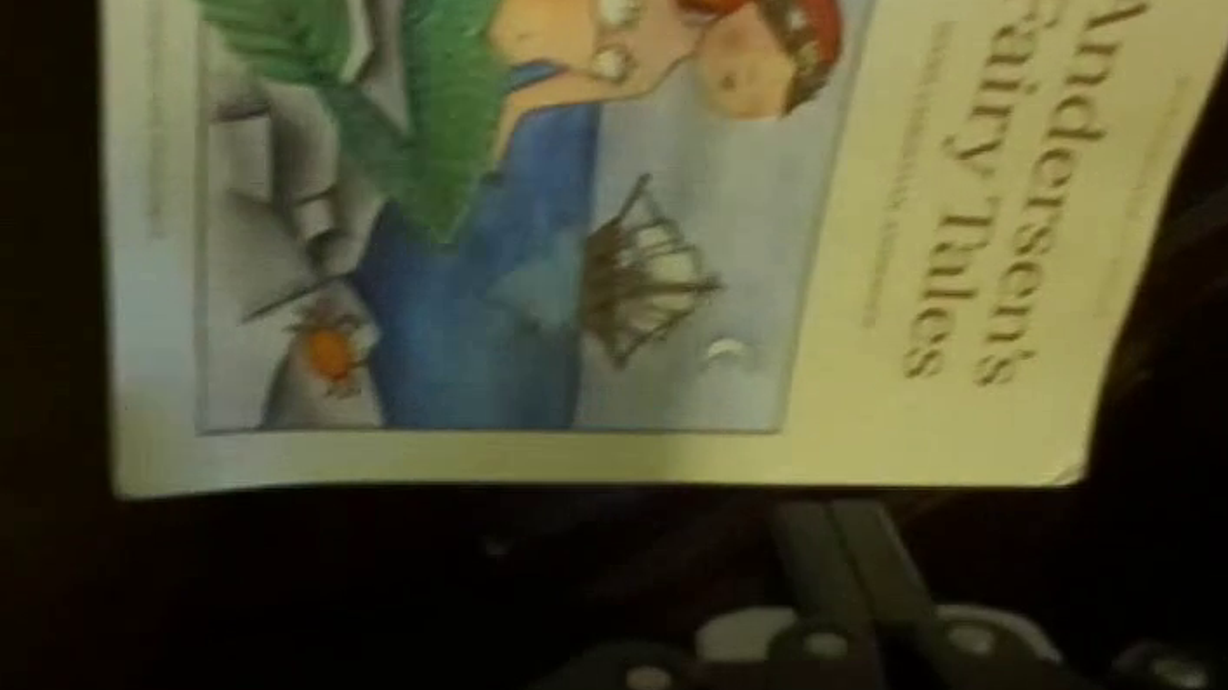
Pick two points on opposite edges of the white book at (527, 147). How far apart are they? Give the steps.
True size ~ 21.4 cm
Opposite edges: (105, 147), (1185, 147)
Apparent size = 1185 - 105 = 1080 px
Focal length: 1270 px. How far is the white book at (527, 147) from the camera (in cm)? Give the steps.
Distance from the camera = focal length * true size / apparent size = 1270 * 21.4 / 1080 = 25.2 cm
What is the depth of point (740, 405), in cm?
27.3
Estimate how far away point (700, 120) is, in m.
0.24
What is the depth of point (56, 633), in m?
0.36
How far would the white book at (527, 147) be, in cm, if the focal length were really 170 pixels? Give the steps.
Distance from the camera = focal length * true size / apparent size = 170 * 21.4 / 1080 = 3.4 cm
